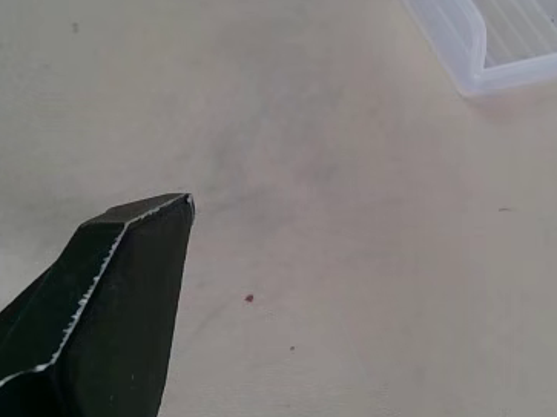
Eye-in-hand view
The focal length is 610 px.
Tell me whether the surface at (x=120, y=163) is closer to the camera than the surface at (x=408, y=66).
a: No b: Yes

b: Yes

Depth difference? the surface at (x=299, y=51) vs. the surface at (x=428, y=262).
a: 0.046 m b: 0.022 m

a: 0.046 m

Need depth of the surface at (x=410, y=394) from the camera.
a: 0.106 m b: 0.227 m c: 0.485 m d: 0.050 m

b: 0.227 m

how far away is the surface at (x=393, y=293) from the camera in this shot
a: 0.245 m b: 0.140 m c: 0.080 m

a: 0.245 m

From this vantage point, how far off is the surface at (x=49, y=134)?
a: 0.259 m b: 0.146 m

a: 0.259 m

